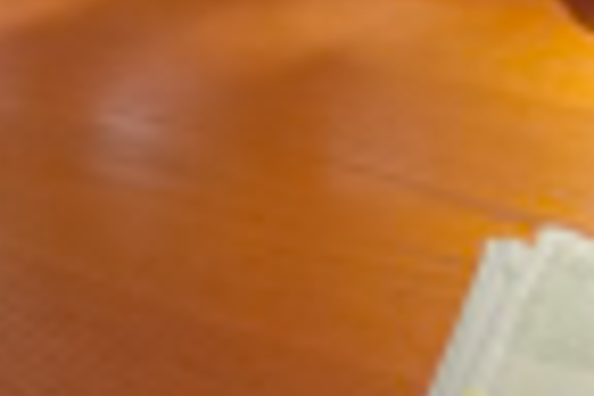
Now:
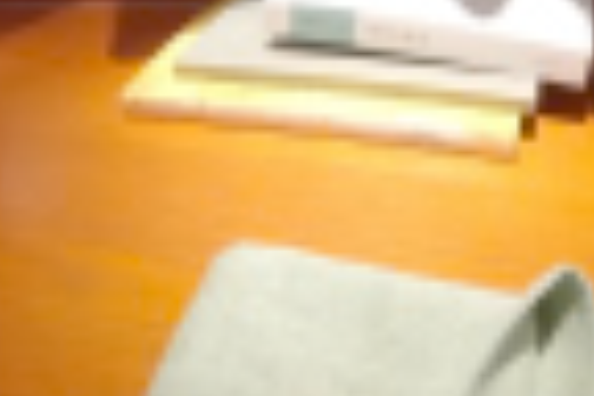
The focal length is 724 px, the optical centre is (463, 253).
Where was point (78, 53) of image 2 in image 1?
[536, 14]
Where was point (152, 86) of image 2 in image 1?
out of view
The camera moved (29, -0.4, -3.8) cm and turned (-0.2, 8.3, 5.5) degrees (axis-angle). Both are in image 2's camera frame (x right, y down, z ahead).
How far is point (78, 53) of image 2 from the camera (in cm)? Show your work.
Match in image 1: (536, 14)
Lens distortion: too large to triangulate
Depth by eye ≈ 53.9 cm
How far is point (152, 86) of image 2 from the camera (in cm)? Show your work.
Match in image 1: out of view, so can't triangulate
Depth by eye ≈ 46.5 cm
